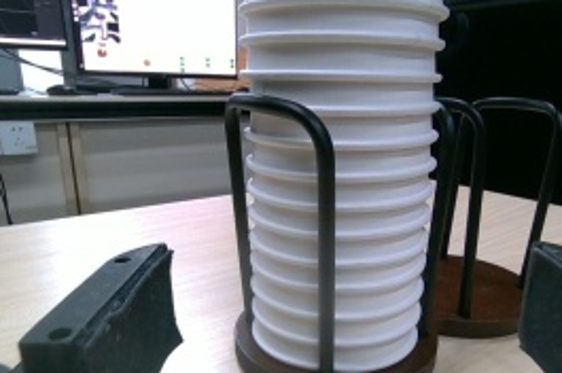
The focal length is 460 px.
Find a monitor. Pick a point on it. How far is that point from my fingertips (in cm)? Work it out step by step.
Where the fingertips would meet: pixel (342, 270), depth ≈ 11.4 cm
Monitor: pixel (155, 32), depth ≈ 171.2 cm
Forward = object depth − fingertip depth = 171.2 − 11.4 = 159.8 cm
Right of the fingertips ≈ -56.2 cm
Down from the fingertips ≈ -78.2 cm
Total distance = √(forward² + right² + down²) = √(159.8² + (-56.2)² + (-78.2)²) = 186.6 cm
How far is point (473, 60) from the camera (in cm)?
145.0
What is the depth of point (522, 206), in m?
0.555
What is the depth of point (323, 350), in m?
0.199
